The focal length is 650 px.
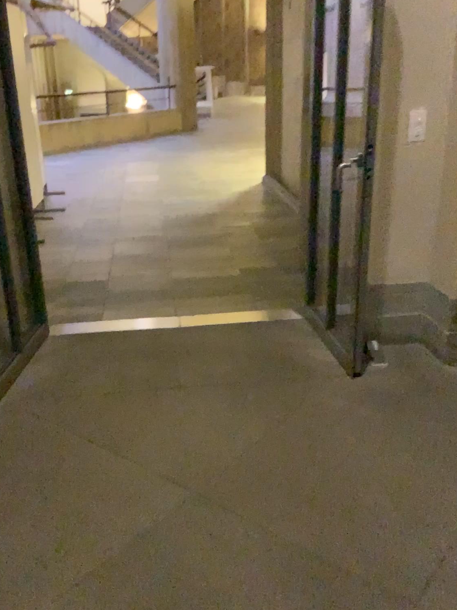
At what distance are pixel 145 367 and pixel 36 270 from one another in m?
1.70

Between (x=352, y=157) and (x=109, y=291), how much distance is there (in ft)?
6.32

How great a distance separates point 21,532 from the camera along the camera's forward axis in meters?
2.17

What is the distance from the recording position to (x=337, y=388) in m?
3.06

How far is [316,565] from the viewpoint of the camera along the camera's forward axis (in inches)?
79.4

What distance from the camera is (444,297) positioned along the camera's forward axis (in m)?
3.39

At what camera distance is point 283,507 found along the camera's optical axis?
227cm

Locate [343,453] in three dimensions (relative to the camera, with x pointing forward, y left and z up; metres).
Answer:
(2.57, -0.45, -0.58)

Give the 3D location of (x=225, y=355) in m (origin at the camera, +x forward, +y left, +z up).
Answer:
(3.41, 0.02, -0.26)

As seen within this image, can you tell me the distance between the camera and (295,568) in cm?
201

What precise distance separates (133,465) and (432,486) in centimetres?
111

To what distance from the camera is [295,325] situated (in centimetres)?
376

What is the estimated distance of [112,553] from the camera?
208 cm

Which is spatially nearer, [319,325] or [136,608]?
[136,608]

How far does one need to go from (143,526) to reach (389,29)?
2.39 metres

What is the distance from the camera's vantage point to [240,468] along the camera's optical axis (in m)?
2.49

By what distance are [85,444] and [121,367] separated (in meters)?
0.69

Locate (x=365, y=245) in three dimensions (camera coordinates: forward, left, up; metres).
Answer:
(3.34, -0.70, 0.30)

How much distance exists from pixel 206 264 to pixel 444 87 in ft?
7.34
